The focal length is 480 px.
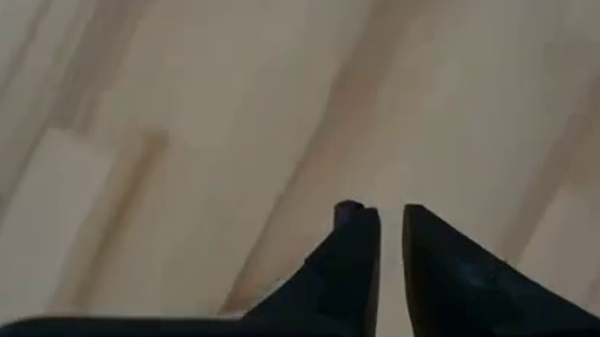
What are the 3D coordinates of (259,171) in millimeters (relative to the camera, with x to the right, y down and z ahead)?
(-23, 1, 283)

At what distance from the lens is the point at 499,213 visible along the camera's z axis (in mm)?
273

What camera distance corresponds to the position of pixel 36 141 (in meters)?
0.294

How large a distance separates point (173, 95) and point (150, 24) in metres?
0.042

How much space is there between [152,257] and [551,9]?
0.893 feet

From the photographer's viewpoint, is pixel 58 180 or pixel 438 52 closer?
pixel 438 52

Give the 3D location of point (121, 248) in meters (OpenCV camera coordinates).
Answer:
(-0.104, 0.047, 0.298)

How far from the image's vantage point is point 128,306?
0.992ft

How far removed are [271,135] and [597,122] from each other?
0.190 meters

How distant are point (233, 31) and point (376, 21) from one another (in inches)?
3.17

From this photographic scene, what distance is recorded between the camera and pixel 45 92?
28.9 centimetres

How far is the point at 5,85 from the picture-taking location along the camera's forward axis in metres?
0.291

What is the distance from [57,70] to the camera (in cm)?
28.7

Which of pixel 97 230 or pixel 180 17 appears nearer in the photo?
pixel 180 17

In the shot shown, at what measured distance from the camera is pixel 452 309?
2.80 inches

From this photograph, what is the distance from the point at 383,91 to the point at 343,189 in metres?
0.061

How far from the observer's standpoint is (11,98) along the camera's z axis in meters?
0.292

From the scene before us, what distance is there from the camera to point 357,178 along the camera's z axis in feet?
0.912

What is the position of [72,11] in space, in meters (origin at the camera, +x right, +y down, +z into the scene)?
(-0.127, -0.089, 0.281)

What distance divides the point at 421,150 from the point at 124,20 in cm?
18.4

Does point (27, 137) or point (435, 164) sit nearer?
point (435, 164)
